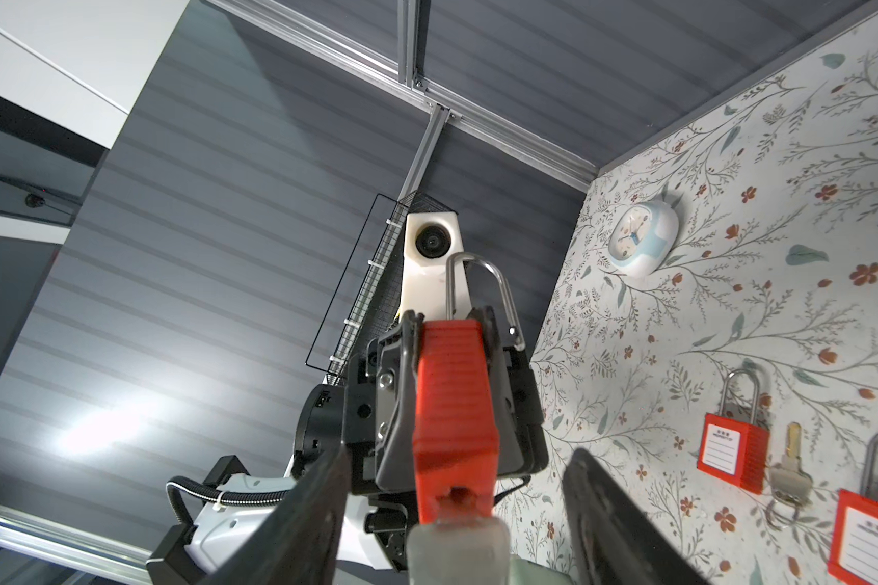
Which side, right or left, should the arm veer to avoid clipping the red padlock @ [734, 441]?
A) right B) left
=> B) left
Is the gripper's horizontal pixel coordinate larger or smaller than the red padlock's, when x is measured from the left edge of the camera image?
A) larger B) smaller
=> B) smaller
